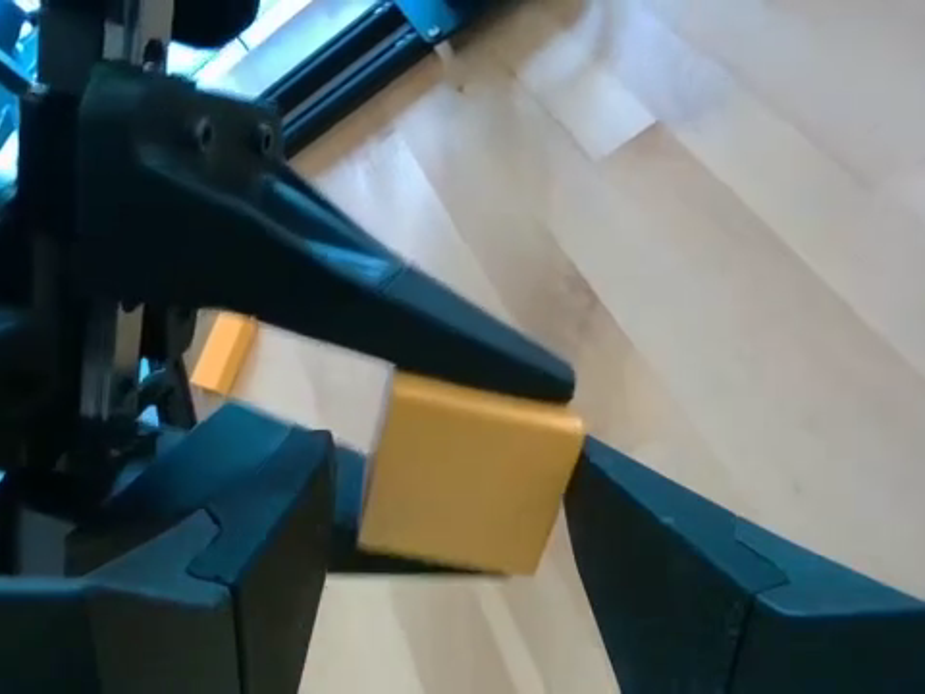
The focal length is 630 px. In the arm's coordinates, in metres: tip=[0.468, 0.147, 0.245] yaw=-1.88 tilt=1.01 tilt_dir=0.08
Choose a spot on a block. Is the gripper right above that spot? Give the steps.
Block: pixel (473, 459)
Where the gripper would land: (458, 467)
Error right in the image ~ 0.002 m
Error up in the image ~ 0.001 m
Image right, in the arm's axes = (cos(yaw), sin(yaw)) = (cos(-1.88), sin(-1.88)) = (-0.304, -0.953)
Image up, in the arm's axes = (-sin(yaw), cos(yaw)) = (0.953, -0.304)
Move = error right * image right + error up * image up = 0.002 * (-0.304, -0.953) + 0.001 * (0.953, -0.304) = (0.000, -0.002) m
Goal = tip + move = (0.468, 0.147) + (0.000, -0.002) = (0.468, 0.145) m
Length of the move = sqrt(0.000**2 + (-0.002)**2) = 0.002 m
Lined up (within 0.02 m)? 0.002 < 0.02, so yes
